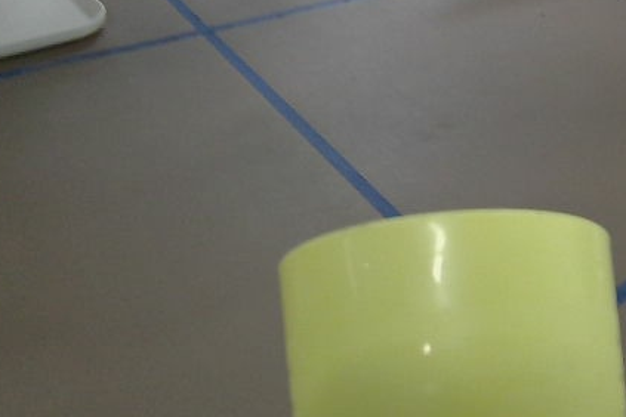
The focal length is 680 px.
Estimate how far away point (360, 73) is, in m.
0.537
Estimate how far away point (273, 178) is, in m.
0.426
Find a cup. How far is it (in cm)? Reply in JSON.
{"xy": [455, 340], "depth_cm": 11.9}
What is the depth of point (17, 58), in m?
0.525
